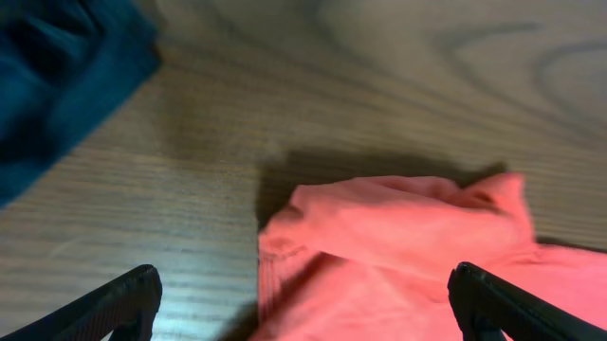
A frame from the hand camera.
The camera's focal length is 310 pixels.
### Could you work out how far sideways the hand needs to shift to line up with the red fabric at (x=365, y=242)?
37 millimetres right

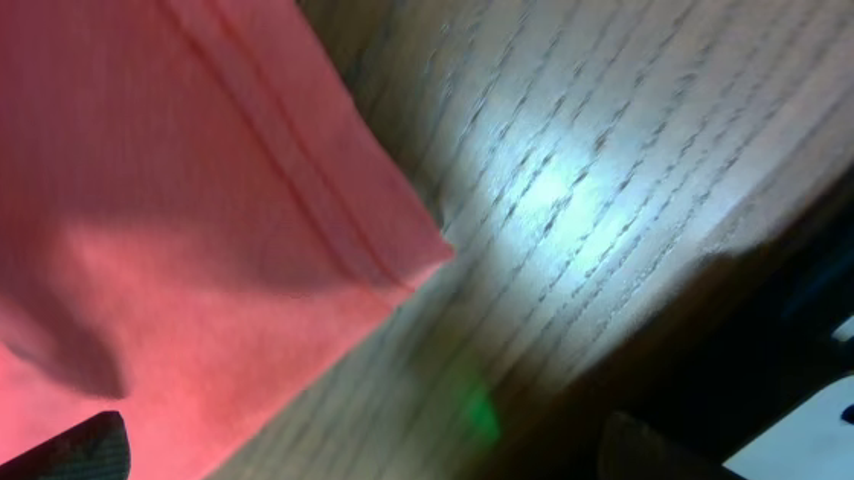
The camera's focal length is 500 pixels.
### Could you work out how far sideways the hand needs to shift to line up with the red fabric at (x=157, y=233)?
42 millimetres left

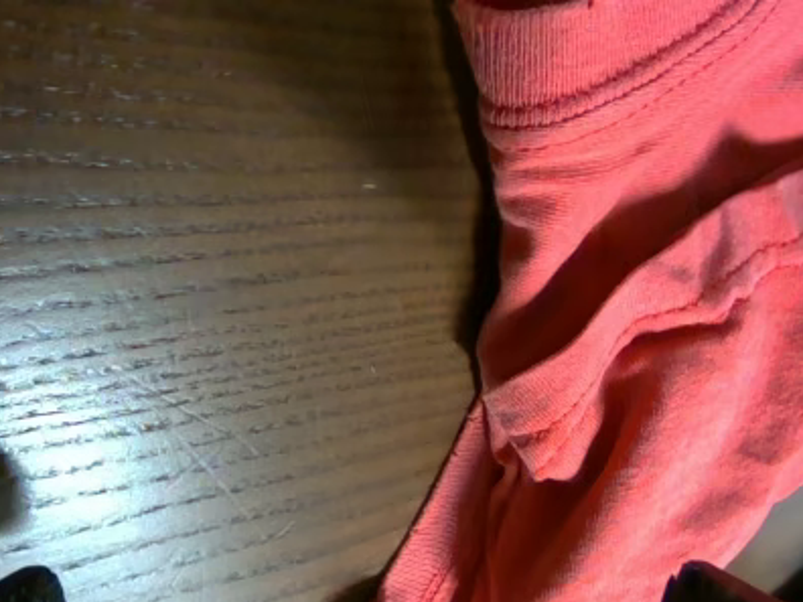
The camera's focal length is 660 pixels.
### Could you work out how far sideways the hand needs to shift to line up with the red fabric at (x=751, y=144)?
80 millimetres right

